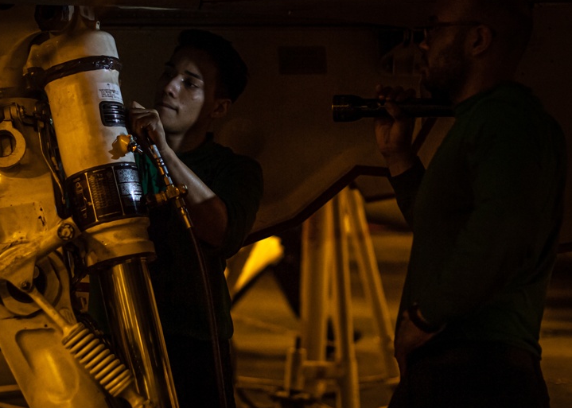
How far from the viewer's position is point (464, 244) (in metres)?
1.65

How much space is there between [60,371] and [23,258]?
26 cm

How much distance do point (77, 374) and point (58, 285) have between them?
0.20 metres

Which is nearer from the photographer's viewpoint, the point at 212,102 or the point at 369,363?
the point at 212,102

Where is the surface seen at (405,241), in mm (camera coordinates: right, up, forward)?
(1269, -397, 9221)

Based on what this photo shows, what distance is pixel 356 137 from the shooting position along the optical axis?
2538 millimetres

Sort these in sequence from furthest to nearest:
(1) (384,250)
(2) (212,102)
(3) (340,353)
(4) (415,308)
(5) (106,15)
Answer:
(1) (384,250)
(3) (340,353)
(2) (212,102)
(5) (106,15)
(4) (415,308)

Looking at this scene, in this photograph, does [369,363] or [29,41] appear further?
[369,363]

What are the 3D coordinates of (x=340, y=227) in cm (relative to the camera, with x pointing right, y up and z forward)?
(24, -10, 387)

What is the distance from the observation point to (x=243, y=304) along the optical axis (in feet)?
24.9

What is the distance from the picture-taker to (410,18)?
2.14 m

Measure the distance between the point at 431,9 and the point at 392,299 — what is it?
17.5ft

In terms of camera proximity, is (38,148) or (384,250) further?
(384,250)

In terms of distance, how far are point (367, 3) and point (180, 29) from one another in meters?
0.65

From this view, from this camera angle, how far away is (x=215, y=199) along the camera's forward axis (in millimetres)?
2240

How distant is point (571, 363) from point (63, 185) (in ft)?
14.9

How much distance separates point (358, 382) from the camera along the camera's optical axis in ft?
13.0

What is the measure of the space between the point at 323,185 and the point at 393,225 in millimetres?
6650

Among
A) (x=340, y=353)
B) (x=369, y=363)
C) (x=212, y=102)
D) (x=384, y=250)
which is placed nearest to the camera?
(x=212, y=102)

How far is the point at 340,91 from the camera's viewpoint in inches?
98.2

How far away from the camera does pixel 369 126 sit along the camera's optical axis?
2.54 meters

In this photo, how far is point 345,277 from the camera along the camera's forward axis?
12.6ft

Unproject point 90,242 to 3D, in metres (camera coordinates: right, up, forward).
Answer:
(-0.42, -0.08, 1.86)
